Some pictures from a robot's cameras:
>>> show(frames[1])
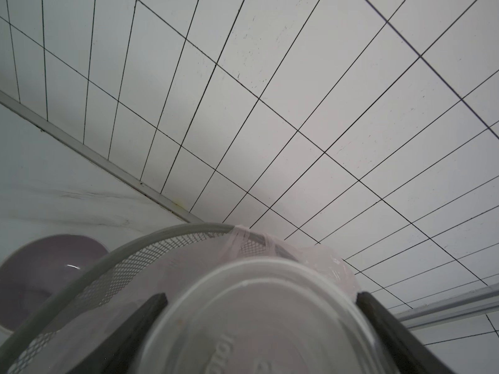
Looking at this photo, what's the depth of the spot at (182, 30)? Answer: Approximately 30.2 cm.
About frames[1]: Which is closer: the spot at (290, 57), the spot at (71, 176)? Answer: The closer one is the spot at (290, 57).
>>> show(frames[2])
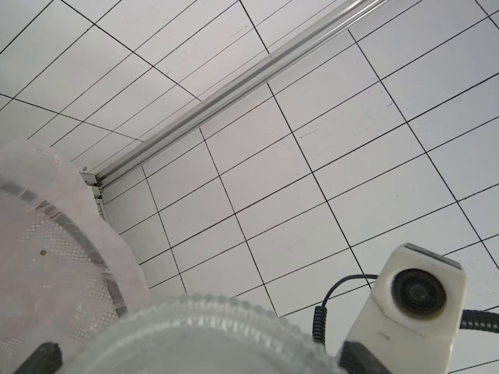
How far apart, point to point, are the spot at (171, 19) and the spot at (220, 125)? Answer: Estimated: 26.5 cm.
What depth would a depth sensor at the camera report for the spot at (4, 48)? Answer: Close to 33.0 cm.
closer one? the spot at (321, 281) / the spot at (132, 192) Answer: The spot at (321, 281), I think.
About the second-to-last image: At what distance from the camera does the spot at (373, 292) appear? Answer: About 49.6 cm.
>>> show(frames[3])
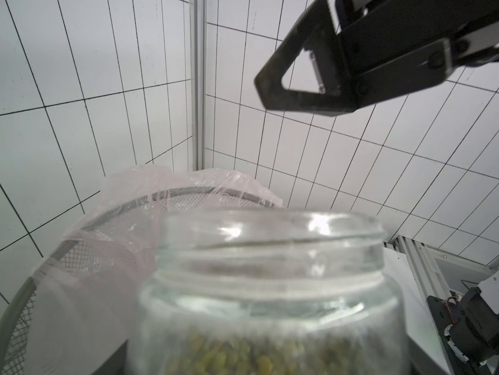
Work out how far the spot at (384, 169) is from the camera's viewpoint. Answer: 56.5 cm or so.
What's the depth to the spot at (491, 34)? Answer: About 9.2 cm.
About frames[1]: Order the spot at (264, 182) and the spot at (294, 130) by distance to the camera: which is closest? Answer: the spot at (294, 130)
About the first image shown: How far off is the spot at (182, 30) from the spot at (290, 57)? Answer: Approximately 15.7 cm.
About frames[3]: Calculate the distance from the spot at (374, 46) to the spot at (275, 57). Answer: That's roughly 7.1 cm.
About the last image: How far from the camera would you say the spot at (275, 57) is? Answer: Looks like 10.2 cm.
